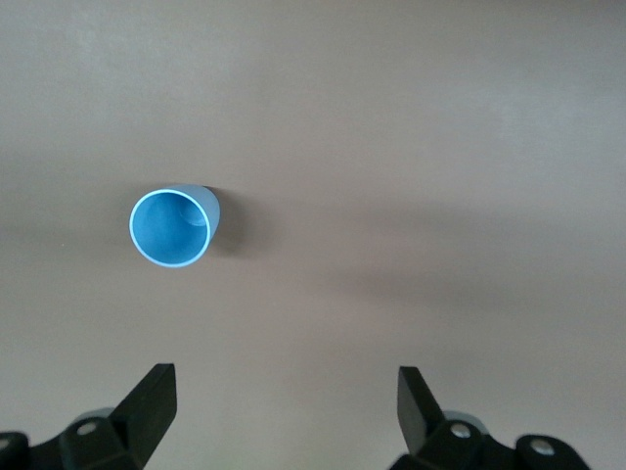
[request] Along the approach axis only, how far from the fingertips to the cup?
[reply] 11.6 inches
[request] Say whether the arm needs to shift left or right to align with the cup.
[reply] Left
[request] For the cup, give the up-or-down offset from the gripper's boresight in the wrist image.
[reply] Up 1.8 inches
